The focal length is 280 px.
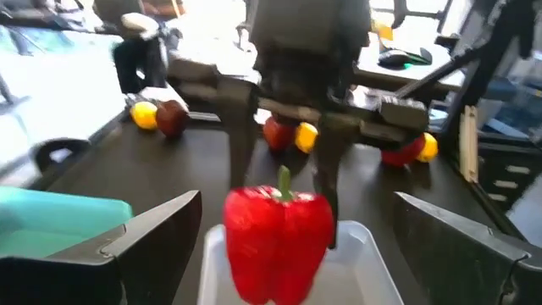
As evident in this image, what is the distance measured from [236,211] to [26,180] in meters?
0.436

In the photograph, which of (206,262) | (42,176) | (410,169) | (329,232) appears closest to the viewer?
(329,232)

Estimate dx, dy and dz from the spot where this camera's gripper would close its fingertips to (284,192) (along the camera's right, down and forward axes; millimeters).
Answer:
(-4, 1, 40)

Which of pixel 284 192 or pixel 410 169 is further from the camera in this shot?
pixel 410 169

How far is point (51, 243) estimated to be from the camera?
13.17 inches

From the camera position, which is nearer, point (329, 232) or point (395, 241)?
point (329, 232)

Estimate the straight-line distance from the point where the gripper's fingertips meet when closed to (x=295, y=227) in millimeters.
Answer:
32

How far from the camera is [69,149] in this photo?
473 mm

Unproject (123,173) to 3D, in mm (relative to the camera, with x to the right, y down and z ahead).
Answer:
(-253, 29, 460)

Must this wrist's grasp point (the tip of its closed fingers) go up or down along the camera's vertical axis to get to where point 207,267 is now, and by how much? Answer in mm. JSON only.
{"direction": "down", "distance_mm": 90}

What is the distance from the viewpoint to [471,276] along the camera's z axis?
69 mm

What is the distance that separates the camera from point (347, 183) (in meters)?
0.486

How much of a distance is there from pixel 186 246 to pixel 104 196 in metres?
0.395

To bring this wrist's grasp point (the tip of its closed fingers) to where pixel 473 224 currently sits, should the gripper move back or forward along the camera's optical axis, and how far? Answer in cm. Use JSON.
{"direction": "back", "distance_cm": 3.6}

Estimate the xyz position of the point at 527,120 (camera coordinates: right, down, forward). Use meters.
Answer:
(2.243, -0.311, 2.397)

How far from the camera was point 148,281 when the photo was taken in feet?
0.231

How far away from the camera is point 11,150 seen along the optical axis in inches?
68.74

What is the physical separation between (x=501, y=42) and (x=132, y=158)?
68.3 centimetres

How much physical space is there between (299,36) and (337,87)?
47 mm

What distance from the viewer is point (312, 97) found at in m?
0.182

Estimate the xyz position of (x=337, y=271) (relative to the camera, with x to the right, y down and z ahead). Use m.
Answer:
(0.078, 0.141, 0.332)

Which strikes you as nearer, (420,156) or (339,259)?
(339,259)

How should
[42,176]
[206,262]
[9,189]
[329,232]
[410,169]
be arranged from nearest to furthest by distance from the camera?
[329,232] < [206,262] < [9,189] < [42,176] < [410,169]

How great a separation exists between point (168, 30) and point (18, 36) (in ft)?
5.979

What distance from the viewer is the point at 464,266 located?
0.233 feet

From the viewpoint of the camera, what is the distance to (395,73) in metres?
0.858

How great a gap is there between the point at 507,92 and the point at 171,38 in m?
2.655
